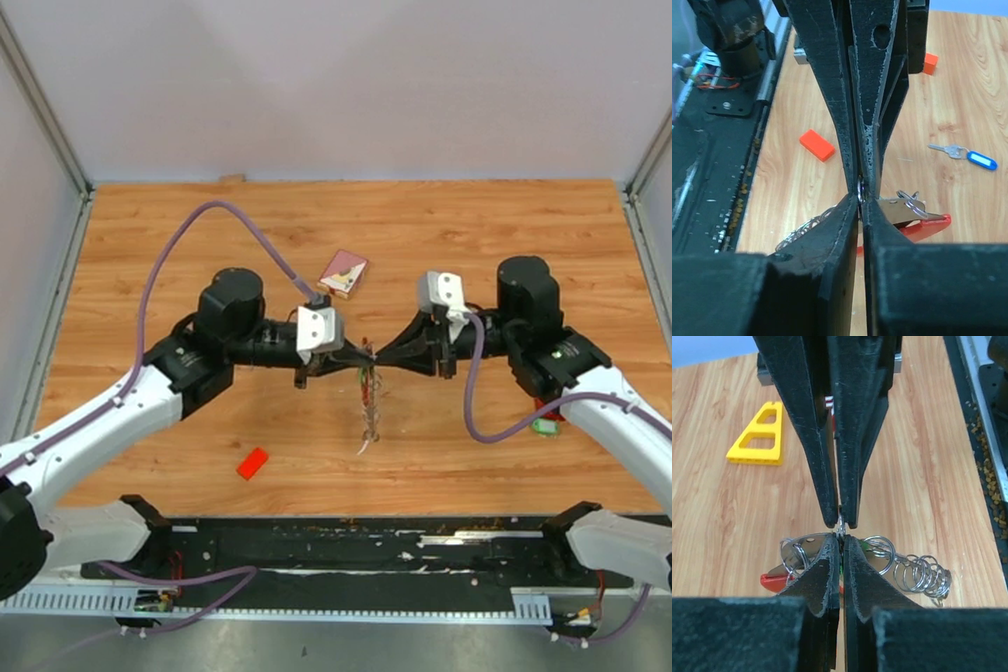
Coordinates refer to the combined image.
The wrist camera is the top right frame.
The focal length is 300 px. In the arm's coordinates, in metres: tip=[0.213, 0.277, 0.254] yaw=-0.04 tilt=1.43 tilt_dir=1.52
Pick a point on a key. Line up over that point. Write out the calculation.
Key: pixel (955, 151)
Spot straight below the gripper: (843, 288)
Error right in the picture ≈ 0.160 m
Error up in the picture ≈ 0.202 m
Picture right, in the arm's axes = (cos(yaw), sin(yaw)) = (cos(-0.04), sin(-0.04)) = (0.999, -0.040)
Picture up, in the arm's axes = (-sin(yaw), cos(yaw)) = (0.040, 0.999)
Move = error right * picture right + error up * picture up = 0.160 * (0.999, -0.040) + 0.202 * (0.040, 0.999) = (0.168, 0.195) m
New position = tip + move = (0.213, 0.277) + (0.168, 0.195) = (0.381, 0.472) m
Distance to move = sqrt(0.168^2 + 0.195^2) = 0.257 m
Already lined up (within 0.02 m)? 0.257 >= 0.02, so no
